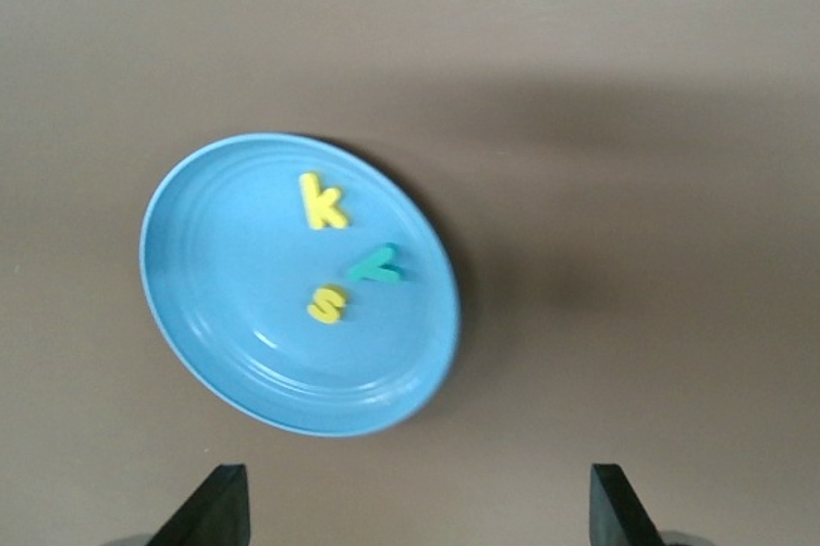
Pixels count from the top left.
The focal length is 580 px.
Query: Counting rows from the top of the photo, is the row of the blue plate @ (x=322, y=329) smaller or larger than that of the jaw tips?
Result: The row number is smaller for the blue plate @ (x=322, y=329).
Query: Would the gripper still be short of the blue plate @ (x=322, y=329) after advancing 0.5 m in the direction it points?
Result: No.
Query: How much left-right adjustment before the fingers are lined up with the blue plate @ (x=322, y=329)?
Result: Maybe 0.076 m to the left.
